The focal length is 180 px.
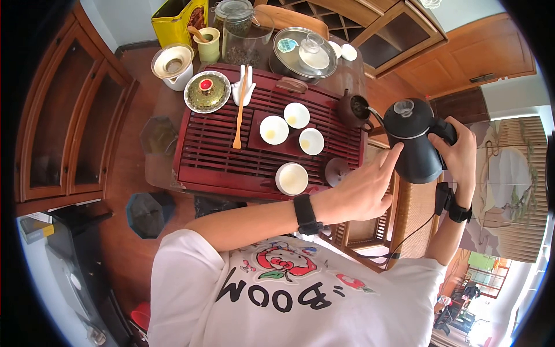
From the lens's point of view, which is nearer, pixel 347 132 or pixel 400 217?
pixel 347 132

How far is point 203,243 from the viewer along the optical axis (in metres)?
0.22

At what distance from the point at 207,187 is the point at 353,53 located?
58.9 cm

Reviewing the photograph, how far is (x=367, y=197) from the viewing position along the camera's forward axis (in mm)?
235

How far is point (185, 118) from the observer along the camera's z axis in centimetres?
29.8

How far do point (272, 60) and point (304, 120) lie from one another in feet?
0.66

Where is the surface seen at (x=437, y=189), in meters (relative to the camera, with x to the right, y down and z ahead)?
(0.293, 0.025, 0.256)

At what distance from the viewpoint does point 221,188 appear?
32.2cm

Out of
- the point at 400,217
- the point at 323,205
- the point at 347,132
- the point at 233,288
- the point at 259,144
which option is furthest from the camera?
the point at 400,217

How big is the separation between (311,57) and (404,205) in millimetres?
634

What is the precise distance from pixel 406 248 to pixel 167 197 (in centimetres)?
130.3

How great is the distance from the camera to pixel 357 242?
3.755 feet

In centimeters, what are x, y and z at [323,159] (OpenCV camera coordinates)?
(8.2, -3.9, 40.0)

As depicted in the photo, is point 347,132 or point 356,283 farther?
point 347,132

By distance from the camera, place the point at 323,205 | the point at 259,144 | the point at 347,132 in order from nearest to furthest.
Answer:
the point at 323,205
the point at 259,144
the point at 347,132

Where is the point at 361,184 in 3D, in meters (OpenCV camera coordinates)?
(0.108, 0.011, 0.244)

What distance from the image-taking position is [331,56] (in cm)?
37.6

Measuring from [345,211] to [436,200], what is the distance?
0.738 ft

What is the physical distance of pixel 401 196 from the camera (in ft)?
2.06

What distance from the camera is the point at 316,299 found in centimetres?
19.3

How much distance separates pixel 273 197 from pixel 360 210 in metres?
0.18

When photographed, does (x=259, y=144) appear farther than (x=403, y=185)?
No

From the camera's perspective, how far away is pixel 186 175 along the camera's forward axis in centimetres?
30.2
